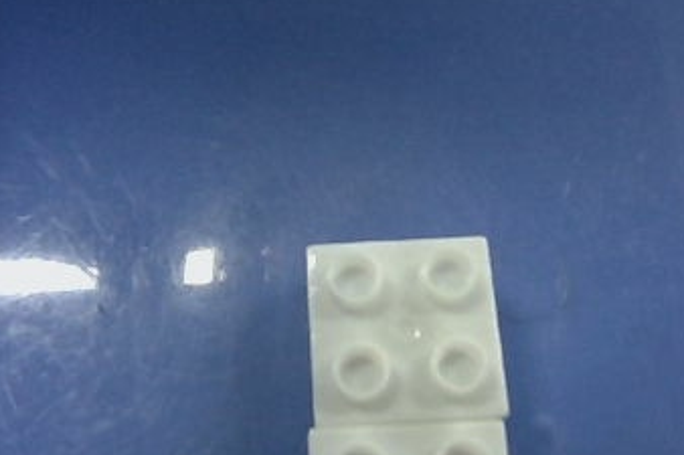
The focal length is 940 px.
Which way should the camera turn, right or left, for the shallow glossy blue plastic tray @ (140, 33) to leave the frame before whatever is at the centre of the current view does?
right

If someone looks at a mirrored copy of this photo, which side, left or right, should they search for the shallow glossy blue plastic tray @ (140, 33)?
right

